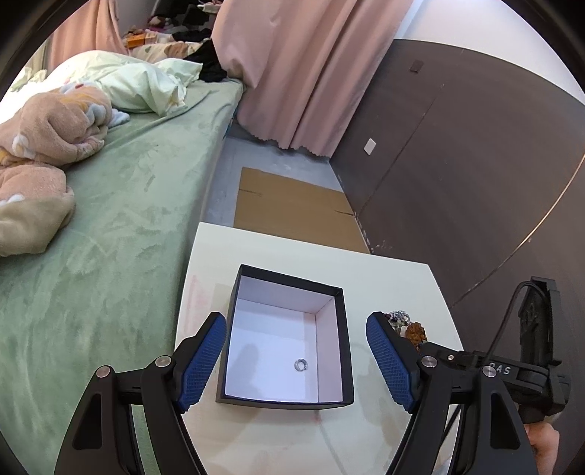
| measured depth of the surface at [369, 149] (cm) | 128.2 |
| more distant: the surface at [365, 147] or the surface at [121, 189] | surface at [365, 147] |
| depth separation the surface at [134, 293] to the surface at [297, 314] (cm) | 5.6 |
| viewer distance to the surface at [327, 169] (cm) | 167.6 |
